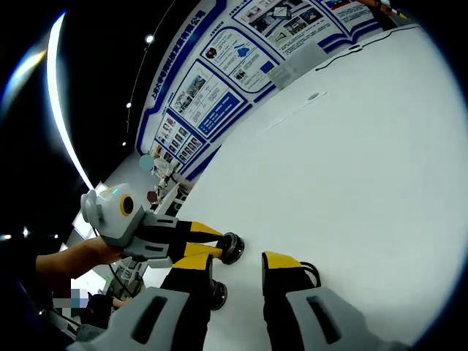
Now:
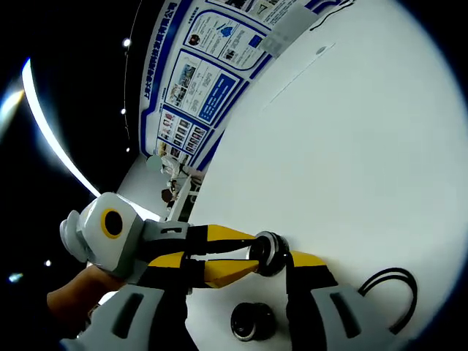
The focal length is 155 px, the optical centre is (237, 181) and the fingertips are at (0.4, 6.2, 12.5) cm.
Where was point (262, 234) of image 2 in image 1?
[228, 234]
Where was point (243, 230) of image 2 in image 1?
[215, 229]
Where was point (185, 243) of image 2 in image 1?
[174, 231]
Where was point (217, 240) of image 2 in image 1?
[197, 232]
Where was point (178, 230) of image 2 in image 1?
[170, 221]
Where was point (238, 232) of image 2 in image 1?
[212, 229]
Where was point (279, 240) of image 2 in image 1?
[238, 240]
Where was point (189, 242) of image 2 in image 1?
[177, 230]
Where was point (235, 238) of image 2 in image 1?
[210, 232]
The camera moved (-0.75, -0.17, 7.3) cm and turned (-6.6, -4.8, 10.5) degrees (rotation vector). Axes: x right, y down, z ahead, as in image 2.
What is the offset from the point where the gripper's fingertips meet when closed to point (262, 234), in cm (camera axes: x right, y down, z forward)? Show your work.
Same point in image 1: (228, 234)
Lens distortion: small
Corrected for the turn = (228, 234) rotated by (6.6, 4.8, -10.5) degrees = (249, 214)
Disparity in y = 214 − 234 = -20 px
Pixels from centre = 214 − 181 = 33 px
Depth = (focal length × move down − pixels from centre × move ahead) ÷ disparity = (155 × (-0.17) − 33 × 7.3) ÷ (-20) = (-26.35 − 240.9) ÷ (-20) = -267.25 ÷ (-20) = 13.4 cm
Right of the camera ≈ 2.3 cm
Down from the camera ≈ 4.8 cm
From the fingertips = (right, down, depth) − fingertips = (2.3, 4.8, 13.4) − (0.4, 6.2, 12.5) = (1.9, -1.4, 0.9) cm
If I closed now, would that point be between the fingertips? maybe
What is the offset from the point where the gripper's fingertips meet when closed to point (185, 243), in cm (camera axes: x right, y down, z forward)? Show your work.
Same point in image 1: (174, 231)
Lens distortion: small
Corrected for the turn = (174, 231) rotated by (6.6, 4.8, -10.5) degrees = (198, 220)
Disparity in y = 220 − 243 = -23 px
Pixels from centre = 220 − 181 = 39 px
Depth = (focal length × move down − pixels from centre × move ahead) ÷ disparity = (155 × (-0.17) − 39 × 7.3) ÷ (-23) = (-26.35 − 284.7) ÷ (-23) = -311.05 ÷ (-23) = 13.5 cm
Right of the camera ≈ -5.0 cm
Down from the camera ≈ 6.1 cm
From the fingertips = (right, down, depth) − fingertips = (-5.0, 6.1, 13.5) − (0.4, 6.2, 12.5) = (-5.4, -0.1, 1.0) cm
If I closed now, would that point be between the fingertips? no
